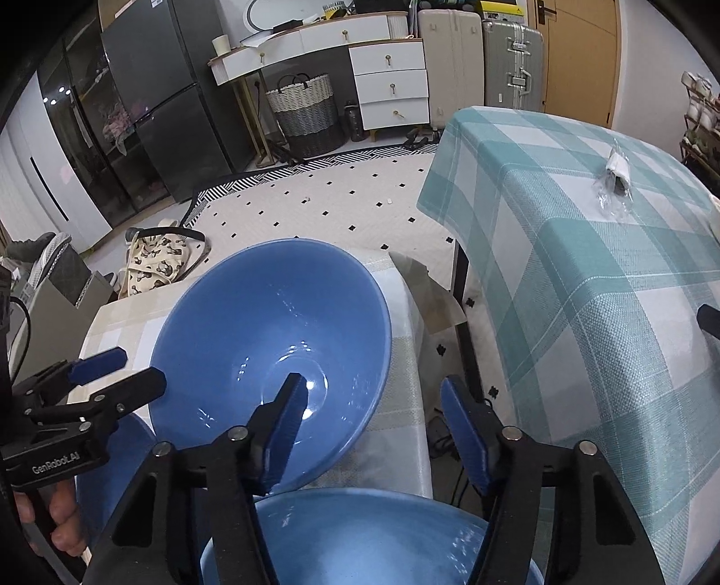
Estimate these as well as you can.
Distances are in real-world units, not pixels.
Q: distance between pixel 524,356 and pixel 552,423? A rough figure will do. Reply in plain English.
8 centimeters

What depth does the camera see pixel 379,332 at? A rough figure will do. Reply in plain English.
14 centimeters from the camera.

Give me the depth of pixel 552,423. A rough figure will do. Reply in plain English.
I'd estimate 18 centimeters.

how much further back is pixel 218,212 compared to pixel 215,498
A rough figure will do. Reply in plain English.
Around 108 centimeters, I think.

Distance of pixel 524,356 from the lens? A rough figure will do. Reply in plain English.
Pixel 524,356 sits about 24 centimeters away.

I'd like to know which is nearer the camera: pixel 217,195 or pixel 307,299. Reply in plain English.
Pixel 307,299 is the nearer one.

